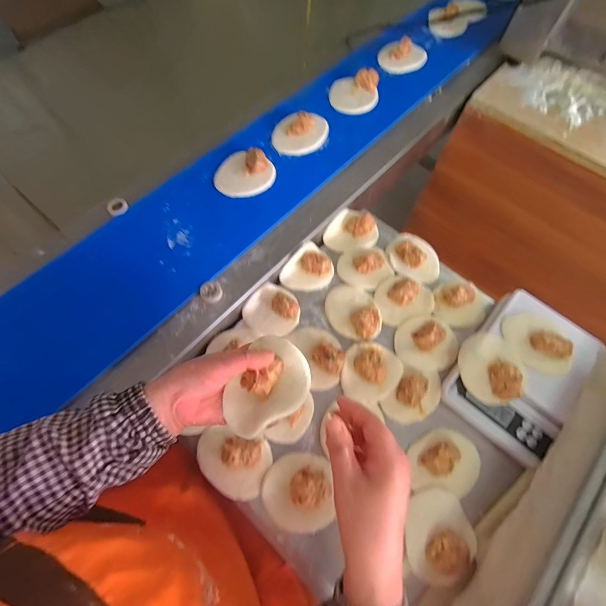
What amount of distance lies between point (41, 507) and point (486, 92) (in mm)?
999

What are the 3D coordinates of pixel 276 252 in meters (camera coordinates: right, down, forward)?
(-0.042, -0.082, 0.539)

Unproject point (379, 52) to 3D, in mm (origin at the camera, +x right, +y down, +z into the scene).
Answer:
(176, -572, 757)

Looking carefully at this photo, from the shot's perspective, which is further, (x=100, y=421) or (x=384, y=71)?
(x=384, y=71)

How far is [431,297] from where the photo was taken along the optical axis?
0.537 m

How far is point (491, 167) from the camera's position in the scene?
2.689 ft

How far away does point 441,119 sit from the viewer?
70.8 cm

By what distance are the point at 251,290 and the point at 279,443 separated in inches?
8.78

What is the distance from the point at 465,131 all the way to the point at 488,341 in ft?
1.860

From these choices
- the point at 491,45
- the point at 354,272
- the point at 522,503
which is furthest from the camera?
the point at 491,45

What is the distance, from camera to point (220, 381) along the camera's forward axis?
0.321 metres

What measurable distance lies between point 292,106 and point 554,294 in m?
0.785

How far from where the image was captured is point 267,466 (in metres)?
0.434

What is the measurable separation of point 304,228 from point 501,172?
1.922ft

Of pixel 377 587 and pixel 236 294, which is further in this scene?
pixel 236 294

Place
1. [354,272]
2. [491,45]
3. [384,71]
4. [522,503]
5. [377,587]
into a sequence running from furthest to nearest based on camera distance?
[491,45]
[384,71]
[354,272]
[522,503]
[377,587]

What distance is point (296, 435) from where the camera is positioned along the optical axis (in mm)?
452

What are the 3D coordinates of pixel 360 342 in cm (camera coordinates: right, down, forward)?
(8.8, 6.0, 50.6)

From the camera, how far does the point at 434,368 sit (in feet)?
1.627

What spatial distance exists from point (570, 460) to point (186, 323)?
1.724 feet

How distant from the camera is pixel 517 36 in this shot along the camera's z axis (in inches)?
28.15

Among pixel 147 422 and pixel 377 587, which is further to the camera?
pixel 147 422

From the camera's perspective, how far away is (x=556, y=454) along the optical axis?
16.57 inches
